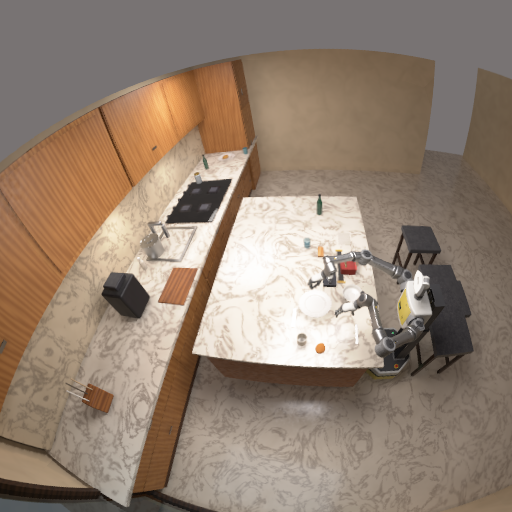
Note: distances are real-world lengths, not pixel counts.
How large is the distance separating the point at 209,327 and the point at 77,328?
1318mm

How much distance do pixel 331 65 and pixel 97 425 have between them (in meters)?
6.153

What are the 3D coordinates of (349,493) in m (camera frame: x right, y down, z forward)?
(0.891, 2.264, 1.484)

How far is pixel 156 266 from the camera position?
8.653 feet

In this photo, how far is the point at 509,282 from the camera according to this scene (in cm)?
254.5

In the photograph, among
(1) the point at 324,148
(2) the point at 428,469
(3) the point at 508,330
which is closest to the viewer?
(2) the point at 428,469

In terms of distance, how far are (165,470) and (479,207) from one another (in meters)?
6.916

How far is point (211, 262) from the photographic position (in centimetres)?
309.7

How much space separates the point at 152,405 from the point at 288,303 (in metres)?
1.424

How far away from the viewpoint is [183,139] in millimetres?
3788

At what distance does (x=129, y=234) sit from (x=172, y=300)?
1.079 meters

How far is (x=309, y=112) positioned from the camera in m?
4.465

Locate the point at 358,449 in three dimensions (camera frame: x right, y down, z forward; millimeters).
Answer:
(1012, 1911, 1795)

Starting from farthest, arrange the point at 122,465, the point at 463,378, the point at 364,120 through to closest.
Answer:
the point at 364,120 > the point at 463,378 > the point at 122,465

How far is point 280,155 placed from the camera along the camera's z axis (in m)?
5.335

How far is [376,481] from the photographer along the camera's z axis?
150.3 centimetres

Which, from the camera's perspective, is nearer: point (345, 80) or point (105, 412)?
point (105, 412)

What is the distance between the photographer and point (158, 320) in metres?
2.136

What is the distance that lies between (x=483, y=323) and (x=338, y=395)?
229.4 centimetres

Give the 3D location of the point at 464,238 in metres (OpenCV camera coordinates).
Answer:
(3.710, -0.311, 3.344)

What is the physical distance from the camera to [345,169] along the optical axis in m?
5.276

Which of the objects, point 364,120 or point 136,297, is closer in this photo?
point 136,297
